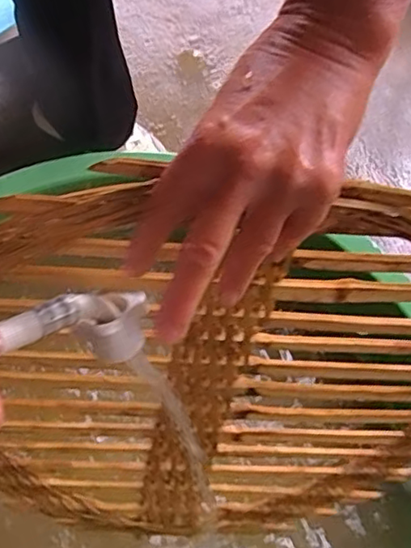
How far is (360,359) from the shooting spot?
0.456m

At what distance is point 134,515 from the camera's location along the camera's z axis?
1.990 feet

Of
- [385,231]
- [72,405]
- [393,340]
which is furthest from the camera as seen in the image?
[72,405]

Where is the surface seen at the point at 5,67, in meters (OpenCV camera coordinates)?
(-0.340, -0.350, 0.964)

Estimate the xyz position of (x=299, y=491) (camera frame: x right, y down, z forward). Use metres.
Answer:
(0.089, 0.206, 0.604)

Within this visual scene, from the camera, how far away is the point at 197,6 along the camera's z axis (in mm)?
1104

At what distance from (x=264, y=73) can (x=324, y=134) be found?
39mm

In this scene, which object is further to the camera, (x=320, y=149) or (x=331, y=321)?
(x=331, y=321)

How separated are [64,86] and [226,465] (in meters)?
0.454

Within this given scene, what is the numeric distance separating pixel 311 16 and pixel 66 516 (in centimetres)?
50.8

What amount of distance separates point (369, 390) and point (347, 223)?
0.207 metres

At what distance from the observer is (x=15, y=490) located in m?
0.562

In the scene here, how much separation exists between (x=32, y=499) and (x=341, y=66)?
487 millimetres

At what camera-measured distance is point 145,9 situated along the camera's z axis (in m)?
1.083

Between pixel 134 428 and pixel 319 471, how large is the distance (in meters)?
0.190

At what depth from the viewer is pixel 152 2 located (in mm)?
1095

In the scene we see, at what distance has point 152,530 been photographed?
626 mm

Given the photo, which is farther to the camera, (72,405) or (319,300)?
(72,405)

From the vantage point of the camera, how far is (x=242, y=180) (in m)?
0.261

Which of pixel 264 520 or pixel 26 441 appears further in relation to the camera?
pixel 264 520

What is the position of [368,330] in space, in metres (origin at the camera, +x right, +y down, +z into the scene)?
(0.110, 0.037, 0.418)

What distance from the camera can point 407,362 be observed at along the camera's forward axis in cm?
46.1

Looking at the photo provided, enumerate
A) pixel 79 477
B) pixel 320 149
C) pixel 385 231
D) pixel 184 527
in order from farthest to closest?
pixel 184 527 > pixel 79 477 > pixel 385 231 > pixel 320 149
